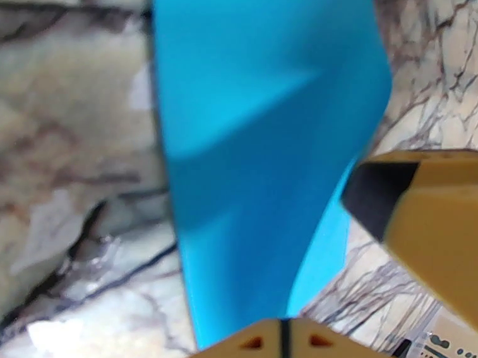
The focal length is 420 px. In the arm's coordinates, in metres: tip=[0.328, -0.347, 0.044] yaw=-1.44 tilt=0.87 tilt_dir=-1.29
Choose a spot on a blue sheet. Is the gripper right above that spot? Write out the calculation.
Blue sheet: pixel (273, 71)
Spot straight below the gripper: (169, 262)
Gap right in the picture ≈ 0.041 m
Gap up in the picture ≈ 0.047 m
Picture right, in the arm's axes = (cos(yaw), sin(yaw)) = (cos(-1.44), sin(-1.44)) = (0.130, -0.991)
Picture up, in the arm's axes = (-sin(yaw), cos(yaw)) = (0.991, 0.130)
Move = gap right × picture right + gap up × picture up = 0.041 × (0.130, -0.991) + 0.047 × (0.991, 0.130) = (0.052, -0.035) m
New position = tip + move = (0.328, -0.347) + (0.052, -0.035) = (0.380, -0.382) m
Distance to move = √(0.052² + (-0.035)²) = 0.063 m
Lined up (within 0.02 m)? 0.063 ≥ 0.02, so no
